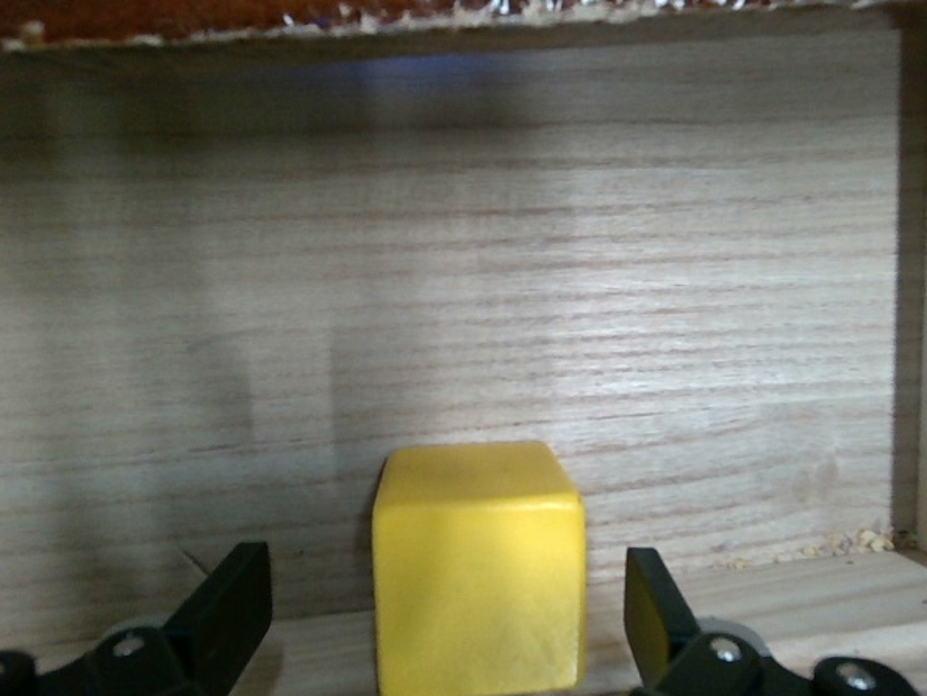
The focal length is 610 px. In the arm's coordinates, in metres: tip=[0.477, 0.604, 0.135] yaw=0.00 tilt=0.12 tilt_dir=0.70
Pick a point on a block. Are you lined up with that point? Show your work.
Block: at (479, 566)
Where the gripper would land: (453, 562)
Gap right in the image ≈ 0.006 m
Gap up in the image ≈ 0.009 m
Image right, in the arm's axes = (cos(yaw), sin(yaw)) = (cos(0.00), sin(0.00)) = (1.000, 0.000)
Image up, in the arm's axes = (-sin(yaw), cos(yaw)) = (0.000, 1.000)
Move = gap right × image right + gap up × image up = 0.006 × (1.000, 0.000) + 0.009 × (0.000, 1.000) = (0.006, 0.009) m
Target = tip + move = (0.477, 0.604) + (0.006, 0.009) = (0.483, 0.613) m
Length of the move = √(0.006² + 0.009²) = 0.011 m
Lined up (within 0.02 m)? 0.011 < 0.02, so yes
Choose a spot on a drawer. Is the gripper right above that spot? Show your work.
Drawer: at (458, 244)
Where the gripper would land: (453, 562)
Gap right in the image ≈ 0.004 m
Gap up in the image ≈ 0.088 m
Image right, in the arm's axes = (cos(yaw), sin(yaw)) = (cos(0.00), sin(0.00)) = (1.000, 0.000)
Image up, in the arm's axes = (-sin(yaw), cos(yaw)) = (0.000, 1.000)
Move = gap right × image right + gap up × image up = 0.004 × (1.000, 0.000) + 0.088 × (0.000, 1.000) = (0.004, 0.088) m
Target = tip + move = (0.477, 0.604) + (0.004, 0.088) = (0.481, 0.692) m
Length of the move = √(0.004² + 0.088²) = 0.088 m
Lined up (within 0.02 m)? 0.088 ≥ 0.02, so no
